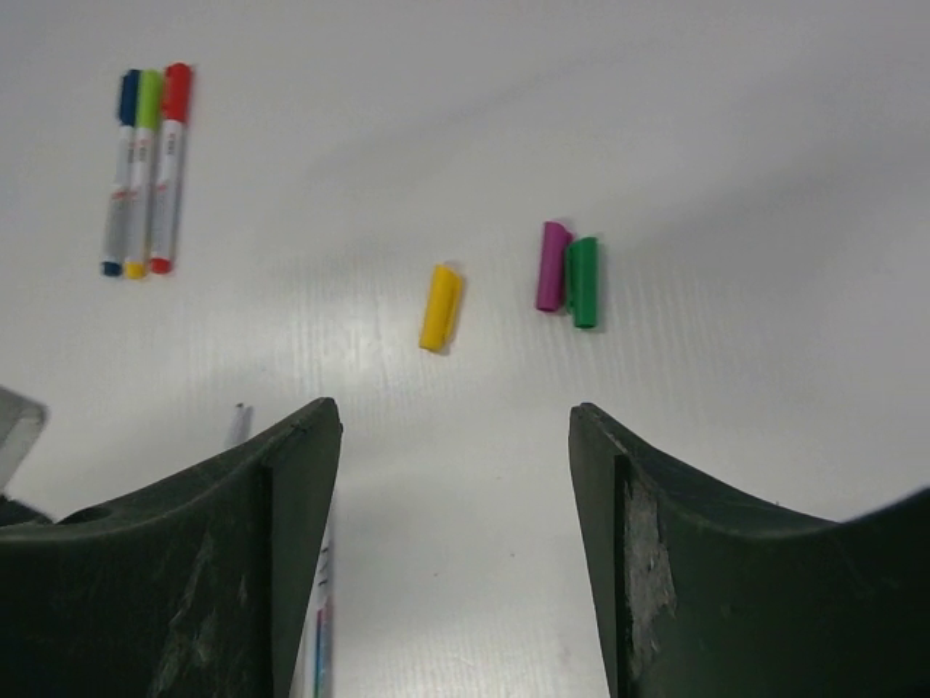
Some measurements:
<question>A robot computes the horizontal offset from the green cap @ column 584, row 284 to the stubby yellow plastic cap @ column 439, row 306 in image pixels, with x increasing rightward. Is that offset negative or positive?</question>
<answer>negative</answer>
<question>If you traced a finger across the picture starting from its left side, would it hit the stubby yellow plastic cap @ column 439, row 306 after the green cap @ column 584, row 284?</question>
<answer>no</answer>
